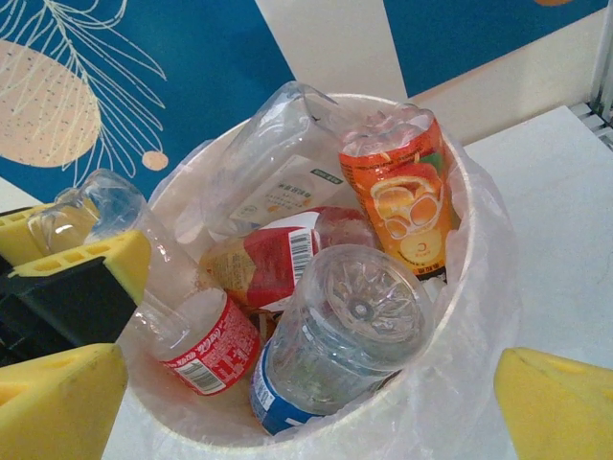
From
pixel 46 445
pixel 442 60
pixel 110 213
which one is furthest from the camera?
pixel 442 60

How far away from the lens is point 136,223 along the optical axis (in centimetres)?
22.5

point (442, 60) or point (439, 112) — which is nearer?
point (442, 60)

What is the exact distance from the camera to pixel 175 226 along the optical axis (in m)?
0.34

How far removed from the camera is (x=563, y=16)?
0.45 meters

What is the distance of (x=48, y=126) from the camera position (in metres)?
0.46

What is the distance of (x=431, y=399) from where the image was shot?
0.17m

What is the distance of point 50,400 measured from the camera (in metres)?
0.07

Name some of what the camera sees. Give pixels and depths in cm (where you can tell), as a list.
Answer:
- clear red-labelled bottle (168,292)
- blue-labelled bottle (330,331): 18.3 cm
- orange-labelled bottle (397,196): 22.5 cm

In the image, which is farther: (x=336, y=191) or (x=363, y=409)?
(x=336, y=191)

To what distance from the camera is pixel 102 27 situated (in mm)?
386

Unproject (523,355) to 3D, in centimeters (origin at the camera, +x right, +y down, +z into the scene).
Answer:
(5.0, 2.8, 8.4)

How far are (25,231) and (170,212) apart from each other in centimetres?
12.9

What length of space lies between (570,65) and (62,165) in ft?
2.32

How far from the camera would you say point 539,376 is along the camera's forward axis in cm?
7.8

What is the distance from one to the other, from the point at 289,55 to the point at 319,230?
0.29 m

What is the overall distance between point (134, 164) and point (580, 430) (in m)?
0.56

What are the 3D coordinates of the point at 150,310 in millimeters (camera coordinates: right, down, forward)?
(-95, 49, 232)
